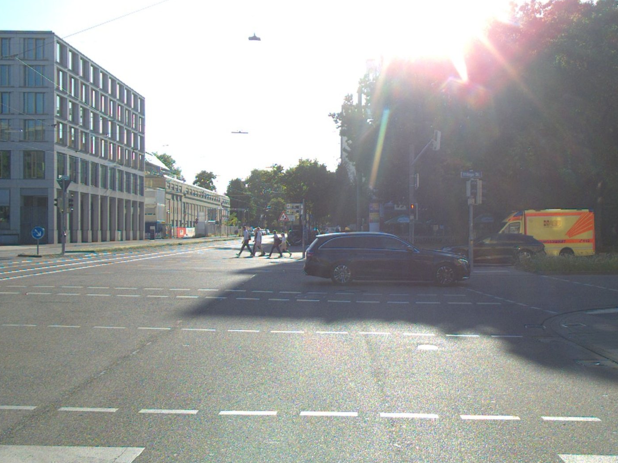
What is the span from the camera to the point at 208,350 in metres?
9.45

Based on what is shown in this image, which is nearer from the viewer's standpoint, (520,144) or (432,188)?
(520,144)

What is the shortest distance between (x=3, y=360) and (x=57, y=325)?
9.73ft

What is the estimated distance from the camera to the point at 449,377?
7829 millimetres

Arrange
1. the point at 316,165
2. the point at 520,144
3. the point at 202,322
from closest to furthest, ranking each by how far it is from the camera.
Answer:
the point at 202,322
the point at 520,144
the point at 316,165

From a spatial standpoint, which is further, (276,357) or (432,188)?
(432,188)

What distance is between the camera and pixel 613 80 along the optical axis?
40.7 meters

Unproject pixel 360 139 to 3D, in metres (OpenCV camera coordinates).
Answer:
(3.41, -5.84, 47.43)

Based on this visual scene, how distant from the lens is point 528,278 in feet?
72.6

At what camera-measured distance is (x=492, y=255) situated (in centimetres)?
3177

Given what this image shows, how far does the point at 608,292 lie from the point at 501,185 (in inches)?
1051

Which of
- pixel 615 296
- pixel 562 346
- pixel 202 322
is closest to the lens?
pixel 562 346

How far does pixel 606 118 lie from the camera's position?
151 ft

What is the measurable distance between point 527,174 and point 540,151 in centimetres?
383

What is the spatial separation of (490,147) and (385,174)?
9912mm

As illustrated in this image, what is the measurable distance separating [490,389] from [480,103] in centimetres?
3760

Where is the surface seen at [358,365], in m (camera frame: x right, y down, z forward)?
(0.59, 1.52, 8.46)

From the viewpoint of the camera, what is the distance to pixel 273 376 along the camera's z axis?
303 inches

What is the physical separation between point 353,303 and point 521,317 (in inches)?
154

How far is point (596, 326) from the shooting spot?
465 inches

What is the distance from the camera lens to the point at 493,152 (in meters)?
41.9

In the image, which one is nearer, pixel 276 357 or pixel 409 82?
pixel 276 357

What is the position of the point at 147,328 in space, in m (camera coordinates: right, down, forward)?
(-2.51, 1.45, 11.36)
